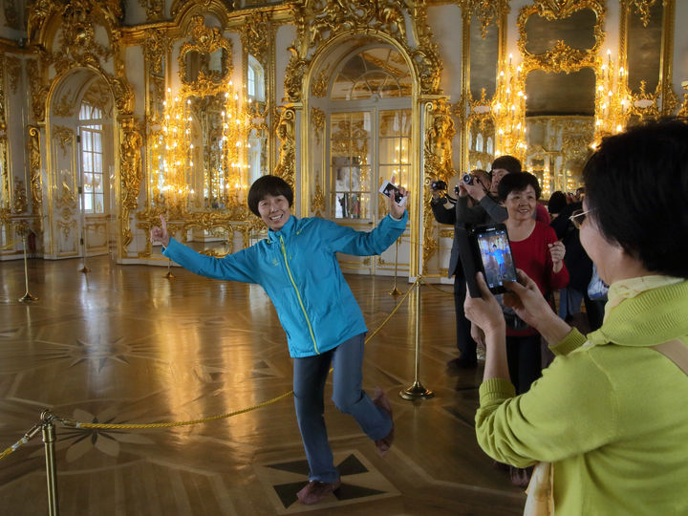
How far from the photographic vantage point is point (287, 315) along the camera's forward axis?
9.39 feet

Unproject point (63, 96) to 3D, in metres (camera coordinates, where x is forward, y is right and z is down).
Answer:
(13.66, -6.25, -3.61)

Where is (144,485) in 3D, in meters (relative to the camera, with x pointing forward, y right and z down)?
(3.15, -1.03, 1.18)

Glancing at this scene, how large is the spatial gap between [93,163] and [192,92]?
413cm

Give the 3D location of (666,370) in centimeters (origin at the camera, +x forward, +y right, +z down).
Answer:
(96, 52, 18)

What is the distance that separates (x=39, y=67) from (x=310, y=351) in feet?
43.6

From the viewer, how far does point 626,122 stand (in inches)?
360

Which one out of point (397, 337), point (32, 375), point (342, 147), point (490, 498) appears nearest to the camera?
point (490, 498)

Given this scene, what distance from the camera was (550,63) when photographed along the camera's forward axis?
9373 millimetres

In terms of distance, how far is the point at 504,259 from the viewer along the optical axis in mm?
1561

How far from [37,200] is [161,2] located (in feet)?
17.7

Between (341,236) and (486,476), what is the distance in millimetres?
1506

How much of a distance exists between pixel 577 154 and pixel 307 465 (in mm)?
7528

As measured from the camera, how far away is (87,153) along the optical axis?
14.4m

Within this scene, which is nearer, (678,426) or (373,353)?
(678,426)

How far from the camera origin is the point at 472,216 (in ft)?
13.2

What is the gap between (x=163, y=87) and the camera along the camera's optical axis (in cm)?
1223

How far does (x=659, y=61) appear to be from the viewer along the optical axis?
8836mm

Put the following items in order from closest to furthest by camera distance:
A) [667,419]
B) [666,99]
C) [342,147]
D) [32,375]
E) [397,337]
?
[667,419], [32,375], [397,337], [666,99], [342,147]

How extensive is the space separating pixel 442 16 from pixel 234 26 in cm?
406

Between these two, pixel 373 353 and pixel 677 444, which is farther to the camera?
pixel 373 353

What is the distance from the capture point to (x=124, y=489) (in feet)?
10.2

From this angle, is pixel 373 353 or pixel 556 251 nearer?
pixel 556 251
